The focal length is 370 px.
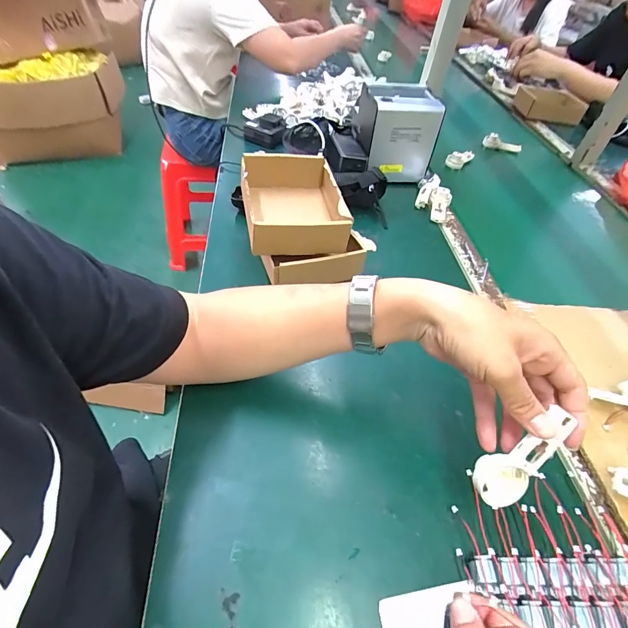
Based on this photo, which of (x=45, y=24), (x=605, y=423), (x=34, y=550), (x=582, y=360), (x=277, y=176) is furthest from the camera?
(x=45, y=24)

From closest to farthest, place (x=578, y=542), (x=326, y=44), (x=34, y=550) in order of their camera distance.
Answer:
(x=34, y=550)
(x=578, y=542)
(x=326, y=44)

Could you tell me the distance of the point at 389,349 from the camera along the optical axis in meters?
0.442

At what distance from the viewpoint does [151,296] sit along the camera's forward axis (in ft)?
1.025

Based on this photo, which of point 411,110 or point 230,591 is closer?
point 230,591

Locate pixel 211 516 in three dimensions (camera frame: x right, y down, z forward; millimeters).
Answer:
(-92, 181, 329)

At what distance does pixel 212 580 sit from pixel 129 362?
18.9cm

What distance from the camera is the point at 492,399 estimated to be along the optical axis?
0.317 meters

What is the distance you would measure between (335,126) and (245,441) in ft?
2.330

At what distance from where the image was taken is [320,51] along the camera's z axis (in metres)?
1.193

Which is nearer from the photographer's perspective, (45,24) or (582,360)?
(582,360)

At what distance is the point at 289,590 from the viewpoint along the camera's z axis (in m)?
0.298

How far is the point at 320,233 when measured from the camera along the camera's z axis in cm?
47.4

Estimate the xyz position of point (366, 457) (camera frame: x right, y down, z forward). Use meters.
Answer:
(0.054, 0.148, 0.377)

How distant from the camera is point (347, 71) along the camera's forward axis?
3.298 feet

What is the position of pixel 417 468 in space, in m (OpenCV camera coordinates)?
(0.104, 0.156, 0.370)

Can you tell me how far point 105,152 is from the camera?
2157 mm

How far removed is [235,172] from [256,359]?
504 mm

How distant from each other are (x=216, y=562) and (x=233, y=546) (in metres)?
0.017

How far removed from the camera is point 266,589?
0.976 feet

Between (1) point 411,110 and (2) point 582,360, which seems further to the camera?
(1) point 411,110

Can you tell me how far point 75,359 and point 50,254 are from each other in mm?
73

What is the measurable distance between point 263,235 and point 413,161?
417mm
